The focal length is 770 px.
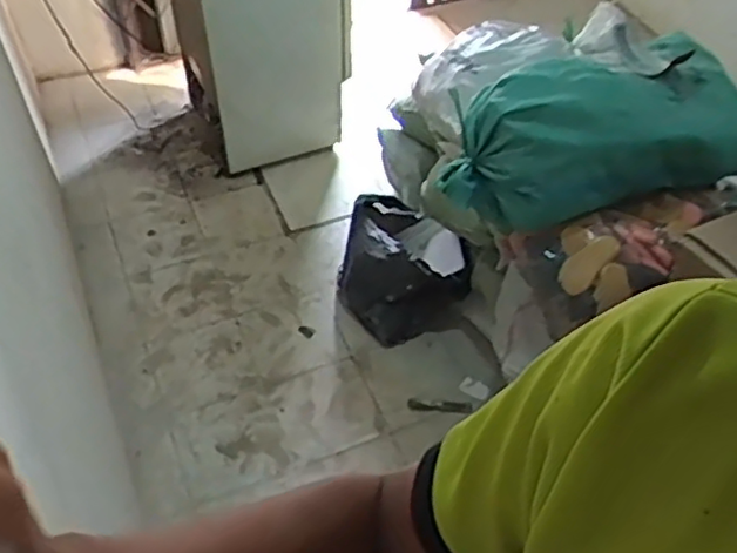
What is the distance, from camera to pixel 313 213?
280.8 centimetres

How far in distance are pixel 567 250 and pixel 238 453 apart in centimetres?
109.6

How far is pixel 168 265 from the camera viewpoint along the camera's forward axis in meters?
2.633

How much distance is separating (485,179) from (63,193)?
1.774 metres

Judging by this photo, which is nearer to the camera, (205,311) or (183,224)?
(205,311)

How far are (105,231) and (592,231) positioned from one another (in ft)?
5.883

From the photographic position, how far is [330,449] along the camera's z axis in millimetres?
2212

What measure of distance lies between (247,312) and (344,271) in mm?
336

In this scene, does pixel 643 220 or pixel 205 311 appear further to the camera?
pixel 205 311

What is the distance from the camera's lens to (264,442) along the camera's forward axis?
2.169 m

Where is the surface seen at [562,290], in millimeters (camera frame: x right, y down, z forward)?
(406, 29, 1605)

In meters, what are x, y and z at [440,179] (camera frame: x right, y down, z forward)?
(0.153, -0.207, 1.628)

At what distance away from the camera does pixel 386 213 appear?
101.82 inches

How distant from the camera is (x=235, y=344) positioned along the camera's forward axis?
242.3cm

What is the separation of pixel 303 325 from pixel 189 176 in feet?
2.778

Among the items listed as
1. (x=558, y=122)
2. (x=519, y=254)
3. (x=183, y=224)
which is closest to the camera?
(x=558, y=122)

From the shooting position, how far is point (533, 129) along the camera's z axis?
1508 millimetres

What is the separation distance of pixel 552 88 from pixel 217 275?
4.886 feet

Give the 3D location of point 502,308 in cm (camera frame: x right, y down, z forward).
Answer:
(33.7, 7.9, 192.4)

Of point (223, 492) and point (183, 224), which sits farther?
point (183, 224)

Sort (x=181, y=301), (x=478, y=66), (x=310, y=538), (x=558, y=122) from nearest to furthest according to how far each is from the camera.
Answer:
(x=310, y=538) → (x=558, y=122) → (x=478, y=66) → (x=181, y=301)

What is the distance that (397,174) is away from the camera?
2786 millimetres

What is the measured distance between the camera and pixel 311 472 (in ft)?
7.116
